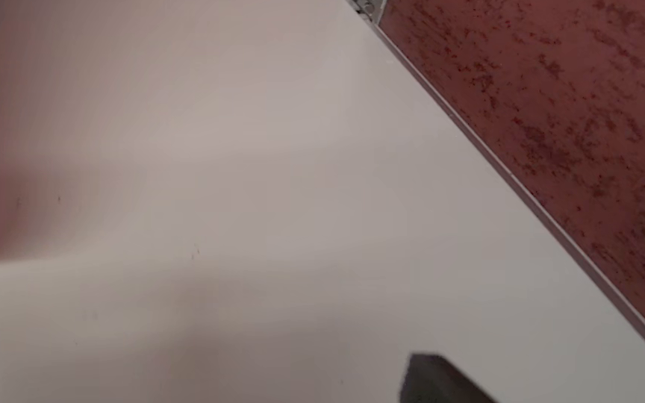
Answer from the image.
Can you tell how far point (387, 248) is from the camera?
About 282 millimeters.
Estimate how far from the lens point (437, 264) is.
About 285 millimeters.
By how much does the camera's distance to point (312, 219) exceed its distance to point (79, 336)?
About 81 millimeters.
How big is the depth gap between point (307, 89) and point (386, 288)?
About 86 millimeters.
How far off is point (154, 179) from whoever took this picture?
About 261 millimeters.
